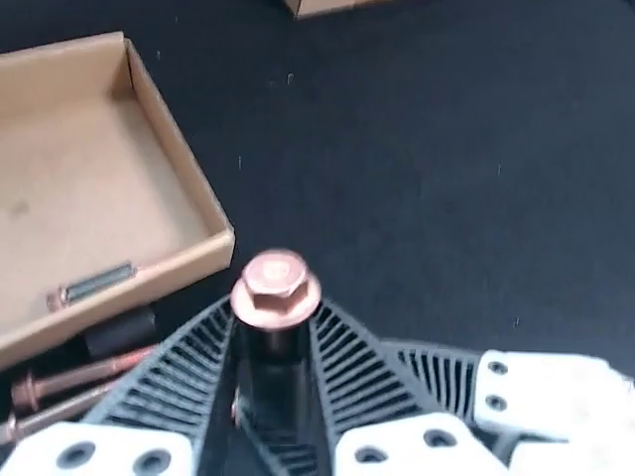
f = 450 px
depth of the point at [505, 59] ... 39.8 cm.
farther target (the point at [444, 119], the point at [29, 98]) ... The point at [444, 119].
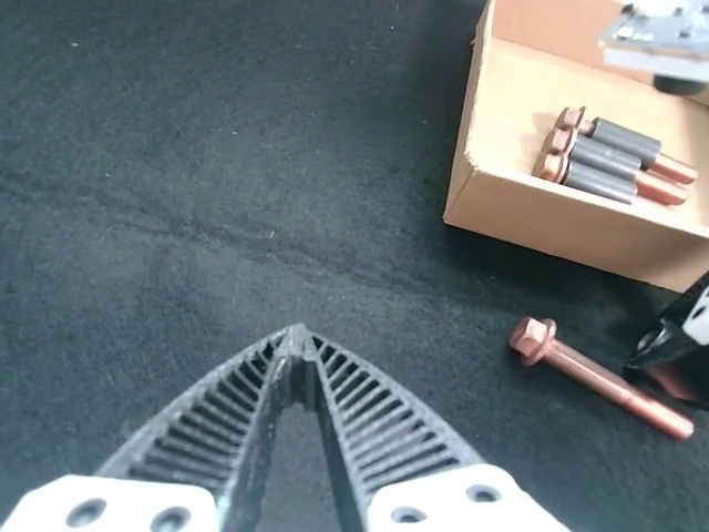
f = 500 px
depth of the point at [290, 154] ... 22.5 cm.
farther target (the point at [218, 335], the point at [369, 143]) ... The point at [369, 143].
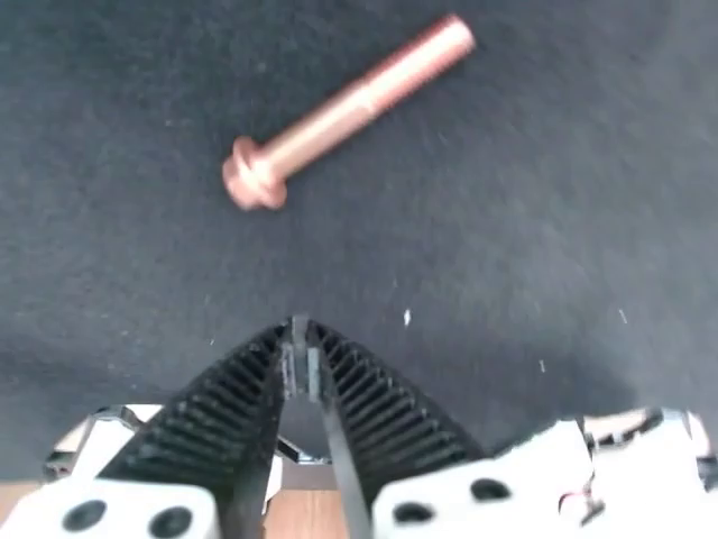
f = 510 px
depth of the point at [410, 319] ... 20.4 cm.
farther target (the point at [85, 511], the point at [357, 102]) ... The point at [357, 102].
